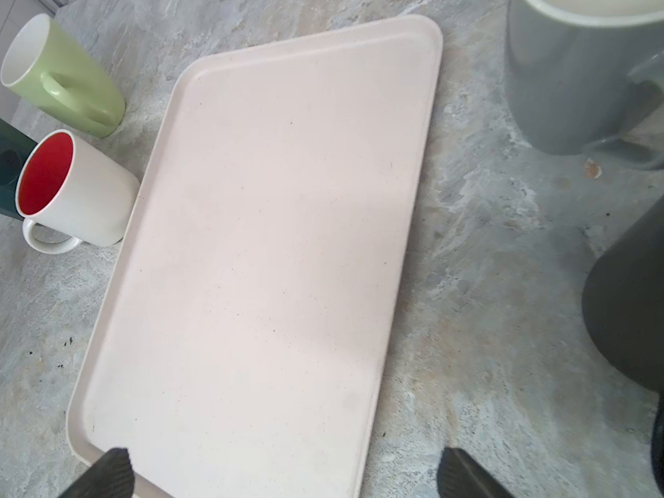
(1) Depth to the spot at [460, 170], please. Round it.
Solution: approx. 25 centimeters
(2) Depth to the spot at [261, 336], please. Round it.
Solution: approx. 26 centimeters
(3) Depth to the spot at [449, 415], please. Round it.
Solution: approx. 21 centimeters
